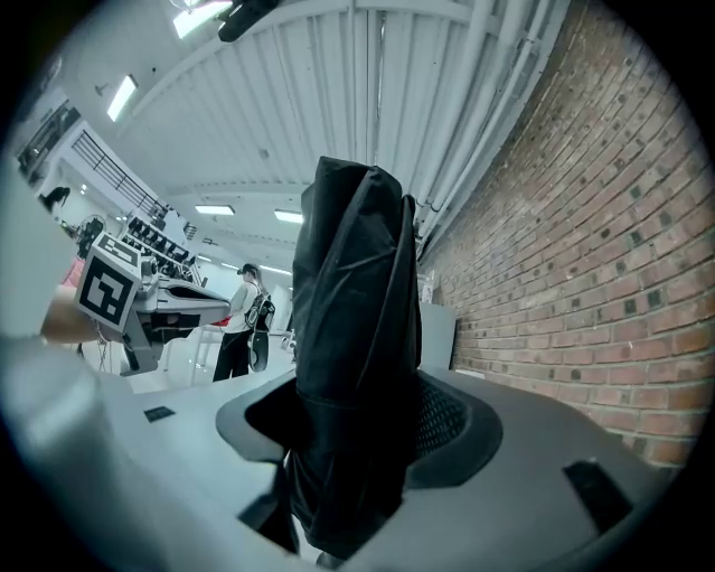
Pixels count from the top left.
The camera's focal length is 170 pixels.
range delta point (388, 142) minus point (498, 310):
58 cm
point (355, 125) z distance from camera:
122 cm
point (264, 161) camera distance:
179 cm
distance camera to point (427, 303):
112 cm
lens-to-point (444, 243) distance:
173 cm
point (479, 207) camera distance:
108 cm
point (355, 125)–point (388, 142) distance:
36 cm
